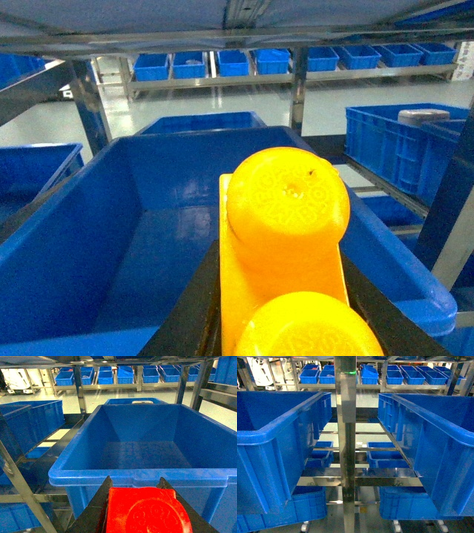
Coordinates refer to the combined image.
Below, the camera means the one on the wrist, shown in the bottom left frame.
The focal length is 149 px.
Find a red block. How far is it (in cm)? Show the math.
Pixel: (146, 511)
Opposite edges: (107, 509), (185, 509)
Span in the image = 185 − 107 = 78 px
Physical span ≈ 3.4 cm
Distance from the camera = focal length × physical span ÷ span in the image = 149 × 3.4 ÷ 78 = 6.5 cm
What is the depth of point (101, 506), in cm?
6.6
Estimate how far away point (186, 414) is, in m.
0.550
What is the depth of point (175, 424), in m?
0.642
